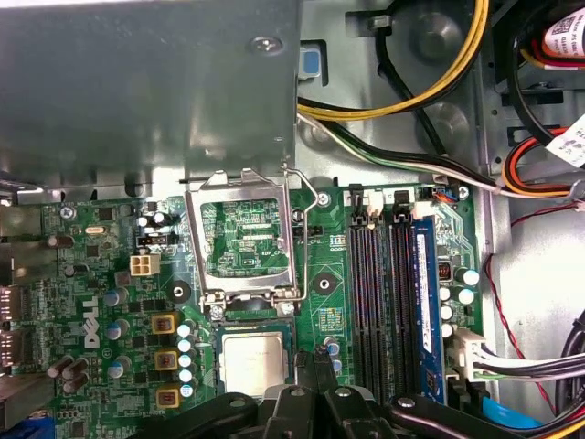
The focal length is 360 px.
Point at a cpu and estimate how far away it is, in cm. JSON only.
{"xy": [254, 363], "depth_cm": 18.0}
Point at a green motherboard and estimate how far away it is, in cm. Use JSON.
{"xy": [111, 303], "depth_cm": 17.7}
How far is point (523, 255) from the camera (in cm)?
20.0
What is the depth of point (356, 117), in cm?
16.2
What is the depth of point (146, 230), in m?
0.183
